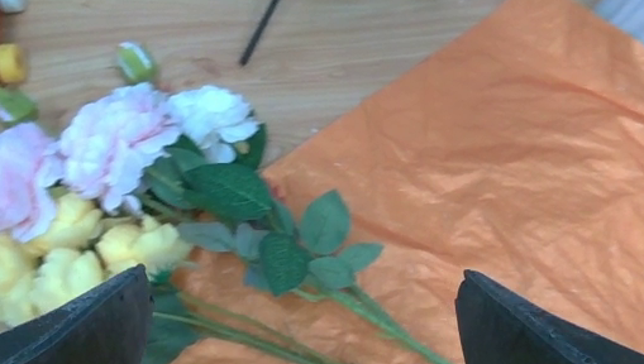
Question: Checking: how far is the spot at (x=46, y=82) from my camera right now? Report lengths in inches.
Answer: About 16.1 in

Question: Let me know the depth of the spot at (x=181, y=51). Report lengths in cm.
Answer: About 43.3 cm

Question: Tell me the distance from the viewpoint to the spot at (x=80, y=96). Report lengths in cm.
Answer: About 40.8 cm

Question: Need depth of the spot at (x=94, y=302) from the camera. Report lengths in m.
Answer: About 0.109 m

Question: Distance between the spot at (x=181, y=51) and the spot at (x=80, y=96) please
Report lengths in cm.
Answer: About 8.4 cm

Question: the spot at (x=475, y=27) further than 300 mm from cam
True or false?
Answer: True

